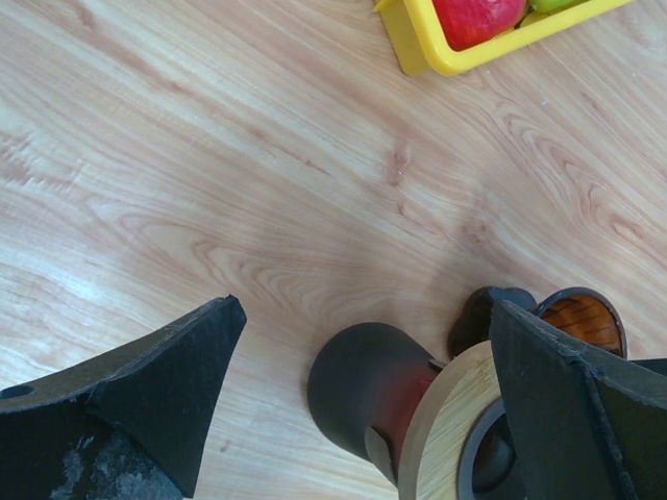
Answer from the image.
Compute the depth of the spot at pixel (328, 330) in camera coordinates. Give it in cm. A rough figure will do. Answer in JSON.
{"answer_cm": 31}
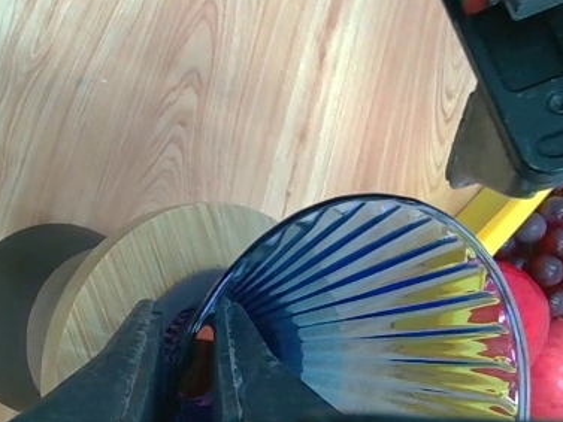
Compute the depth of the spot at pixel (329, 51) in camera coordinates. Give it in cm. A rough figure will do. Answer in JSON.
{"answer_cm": 42}
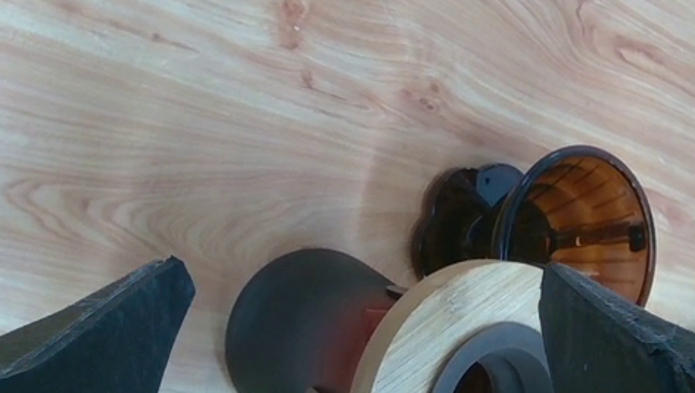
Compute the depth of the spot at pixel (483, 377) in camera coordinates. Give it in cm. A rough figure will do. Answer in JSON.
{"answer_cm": 22}
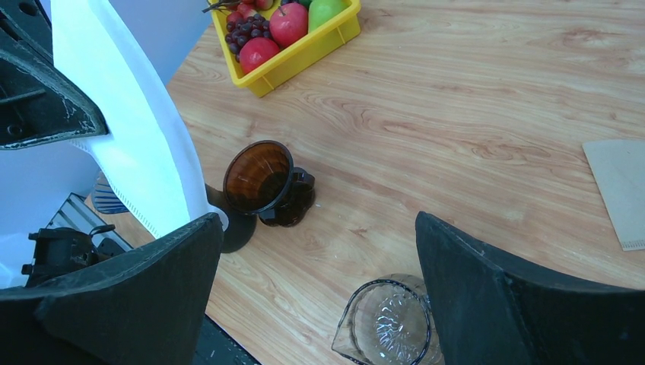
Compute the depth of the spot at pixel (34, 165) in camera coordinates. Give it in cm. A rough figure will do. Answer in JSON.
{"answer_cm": 66}
